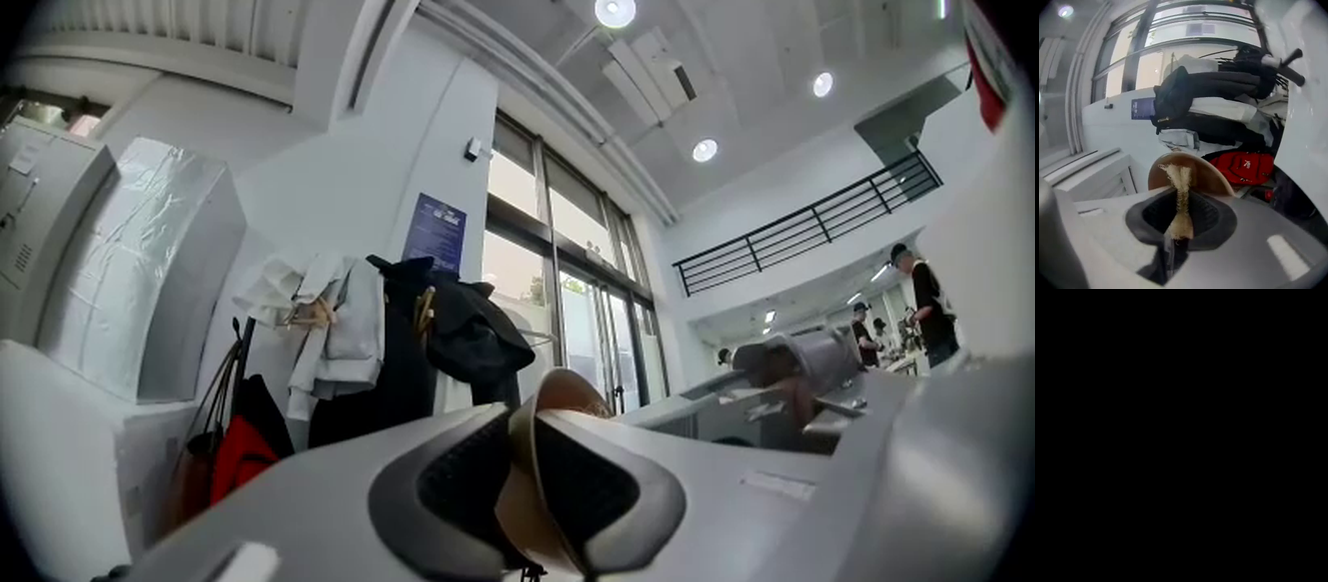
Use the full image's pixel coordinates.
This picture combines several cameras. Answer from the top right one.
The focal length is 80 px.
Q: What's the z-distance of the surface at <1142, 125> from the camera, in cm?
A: 118.9 cm
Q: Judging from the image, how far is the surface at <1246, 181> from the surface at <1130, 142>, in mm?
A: 1661 mm
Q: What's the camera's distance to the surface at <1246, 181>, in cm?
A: 54.1 cm
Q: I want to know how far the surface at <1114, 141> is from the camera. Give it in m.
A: 1.470 m
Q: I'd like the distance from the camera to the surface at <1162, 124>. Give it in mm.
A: 808 mm
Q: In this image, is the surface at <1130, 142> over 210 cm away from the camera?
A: no
